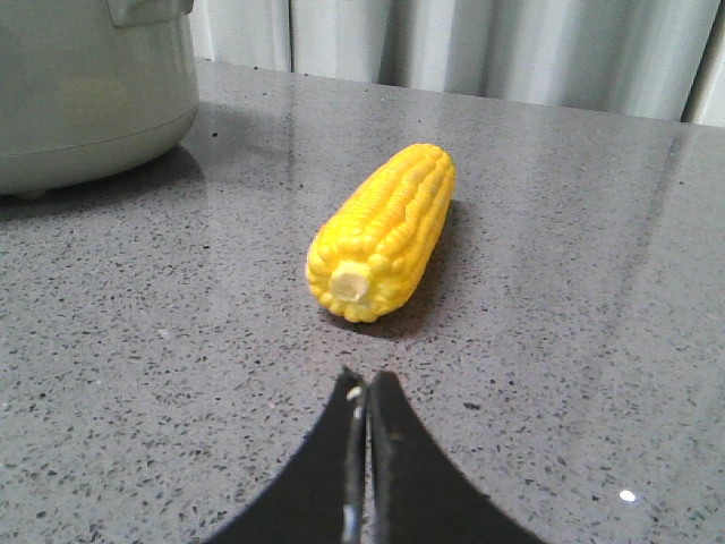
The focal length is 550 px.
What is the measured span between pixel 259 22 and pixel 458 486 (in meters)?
0.677

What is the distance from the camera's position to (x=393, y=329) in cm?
24.4

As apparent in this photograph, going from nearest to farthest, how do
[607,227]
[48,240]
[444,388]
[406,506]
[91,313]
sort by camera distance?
1. [406,506]
2. [444,388]
3. [91,313]
4. [48,240]
5. [607,227]

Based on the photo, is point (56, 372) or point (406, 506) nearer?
point (406, 506)

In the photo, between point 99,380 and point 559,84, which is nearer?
point 99,380

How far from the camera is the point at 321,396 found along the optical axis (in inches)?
8.12

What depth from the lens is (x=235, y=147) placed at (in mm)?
431

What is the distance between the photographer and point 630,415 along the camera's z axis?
0.209 meters

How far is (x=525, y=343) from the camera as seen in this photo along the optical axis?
24.2 cm

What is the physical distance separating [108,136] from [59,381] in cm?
16.8

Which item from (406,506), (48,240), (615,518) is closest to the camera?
(406,506)

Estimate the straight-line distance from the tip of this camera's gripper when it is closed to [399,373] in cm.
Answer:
10.4

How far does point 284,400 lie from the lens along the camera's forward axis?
7.98 inches

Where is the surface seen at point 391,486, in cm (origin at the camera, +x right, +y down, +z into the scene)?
(0.3, 3.0, 7.3)

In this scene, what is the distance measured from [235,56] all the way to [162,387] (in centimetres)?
57.1

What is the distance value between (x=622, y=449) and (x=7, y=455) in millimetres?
202

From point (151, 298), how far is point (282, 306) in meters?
0.059

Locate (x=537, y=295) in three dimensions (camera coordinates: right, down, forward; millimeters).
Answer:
(85, 17, 277)

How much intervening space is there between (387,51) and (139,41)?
1.324ft

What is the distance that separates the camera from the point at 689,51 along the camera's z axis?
22.70 inches

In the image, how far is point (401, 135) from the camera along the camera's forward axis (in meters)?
0.489

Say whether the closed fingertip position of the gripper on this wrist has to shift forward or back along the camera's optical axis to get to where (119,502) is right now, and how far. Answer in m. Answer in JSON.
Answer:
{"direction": "forward", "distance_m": 0.046}

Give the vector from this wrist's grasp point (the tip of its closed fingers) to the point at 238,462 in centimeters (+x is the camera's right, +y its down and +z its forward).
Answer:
(-4.2, 3.3, 6.1)

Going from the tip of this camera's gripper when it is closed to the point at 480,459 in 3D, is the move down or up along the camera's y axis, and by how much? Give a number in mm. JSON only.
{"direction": "down", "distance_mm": 35}

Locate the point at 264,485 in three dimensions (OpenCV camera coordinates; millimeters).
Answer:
(-32, 69, 172)

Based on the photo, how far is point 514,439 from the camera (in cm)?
19.5

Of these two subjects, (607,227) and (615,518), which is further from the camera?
(607,227)
